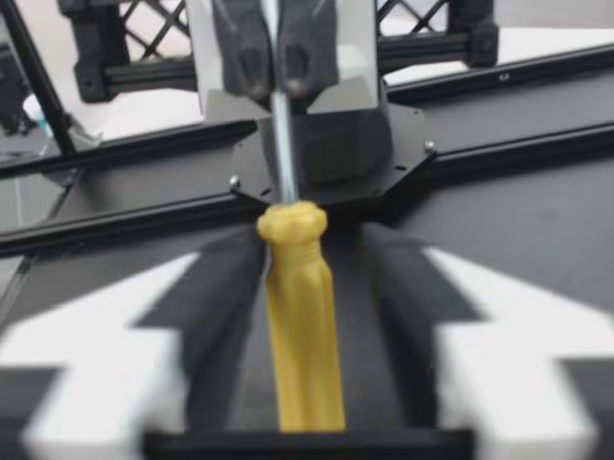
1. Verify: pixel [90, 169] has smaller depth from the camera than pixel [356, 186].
Nope
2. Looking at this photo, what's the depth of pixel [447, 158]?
59.2 centimetres
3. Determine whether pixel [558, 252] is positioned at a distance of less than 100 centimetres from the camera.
Yep
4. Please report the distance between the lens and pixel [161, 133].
75.3 centimetres
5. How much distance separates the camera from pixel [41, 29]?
68.4 centimetres
